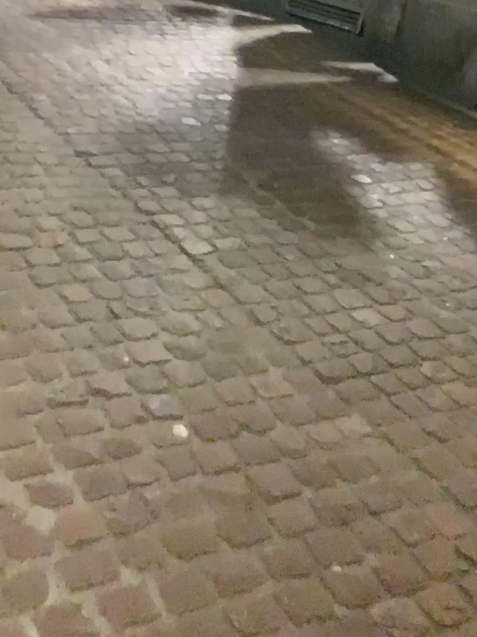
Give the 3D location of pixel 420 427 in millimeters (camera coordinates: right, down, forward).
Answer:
(452, 268, 2497)

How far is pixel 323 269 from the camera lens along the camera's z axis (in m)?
3.22

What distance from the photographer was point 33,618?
175 cm

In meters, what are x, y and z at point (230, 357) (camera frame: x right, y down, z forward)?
(-0.02, 0.10, 2.63)

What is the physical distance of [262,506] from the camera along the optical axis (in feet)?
6.96

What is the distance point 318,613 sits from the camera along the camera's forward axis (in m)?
1.88

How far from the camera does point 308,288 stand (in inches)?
121

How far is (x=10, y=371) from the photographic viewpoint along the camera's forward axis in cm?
238

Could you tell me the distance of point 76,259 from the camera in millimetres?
2948

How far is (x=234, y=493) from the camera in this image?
2.15m

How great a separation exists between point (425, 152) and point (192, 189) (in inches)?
54.6

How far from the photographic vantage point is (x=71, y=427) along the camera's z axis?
2.24 meters

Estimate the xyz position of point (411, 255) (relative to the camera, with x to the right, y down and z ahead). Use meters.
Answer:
(0.60, -0.22, 3.46)
